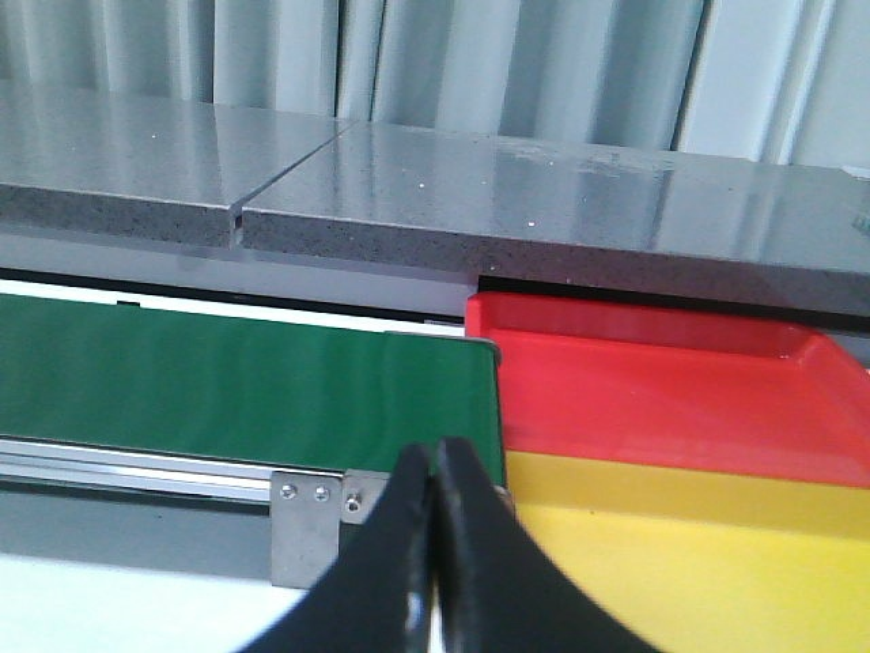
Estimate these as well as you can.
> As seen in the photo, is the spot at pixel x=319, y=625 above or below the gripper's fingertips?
below
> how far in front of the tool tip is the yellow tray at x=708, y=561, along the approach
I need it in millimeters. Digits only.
203
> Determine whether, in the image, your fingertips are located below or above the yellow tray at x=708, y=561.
above
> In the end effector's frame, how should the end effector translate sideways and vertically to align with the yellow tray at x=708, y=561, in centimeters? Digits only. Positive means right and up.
[+14.8, -18.9]
